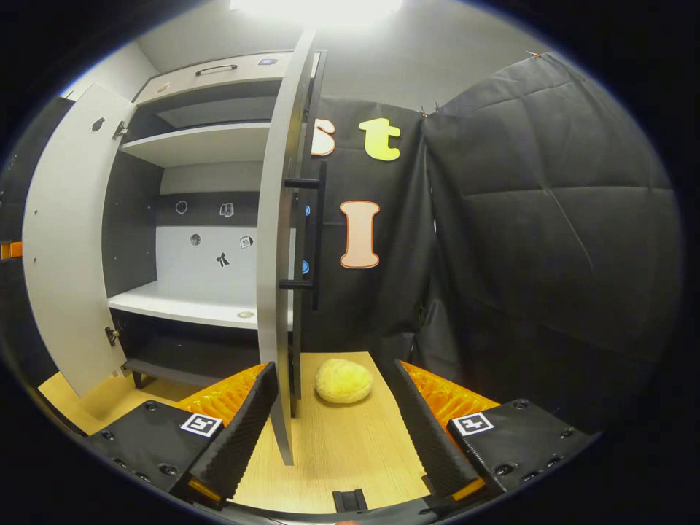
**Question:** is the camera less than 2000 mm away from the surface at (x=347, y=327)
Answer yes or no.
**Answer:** Yes

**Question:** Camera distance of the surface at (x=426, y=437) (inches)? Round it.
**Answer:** 3 in

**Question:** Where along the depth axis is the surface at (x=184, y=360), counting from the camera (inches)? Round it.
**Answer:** 19 in

